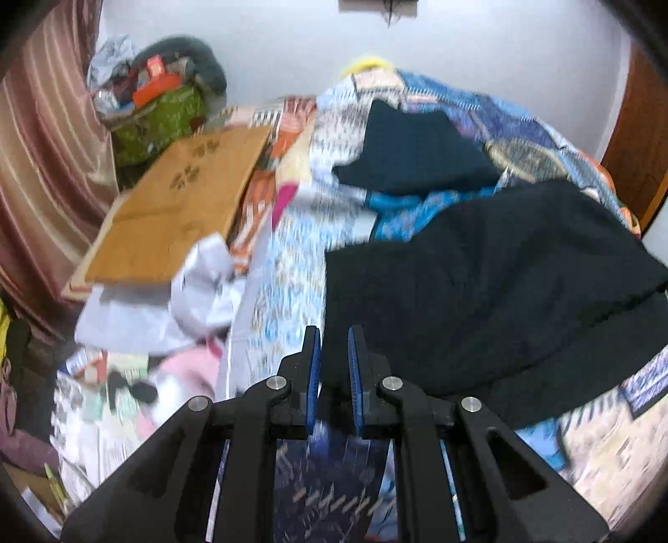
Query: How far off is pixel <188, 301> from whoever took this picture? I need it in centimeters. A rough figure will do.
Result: 27 cm
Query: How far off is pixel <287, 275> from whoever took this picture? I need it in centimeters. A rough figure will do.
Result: 24 cm
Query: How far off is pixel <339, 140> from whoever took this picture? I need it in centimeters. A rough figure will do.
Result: 46 cm
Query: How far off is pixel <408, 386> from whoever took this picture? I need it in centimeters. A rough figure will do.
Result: 7 cm
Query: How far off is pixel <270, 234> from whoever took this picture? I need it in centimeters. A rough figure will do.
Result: 28 cm
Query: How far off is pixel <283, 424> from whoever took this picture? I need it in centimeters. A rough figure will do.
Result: 6 cm
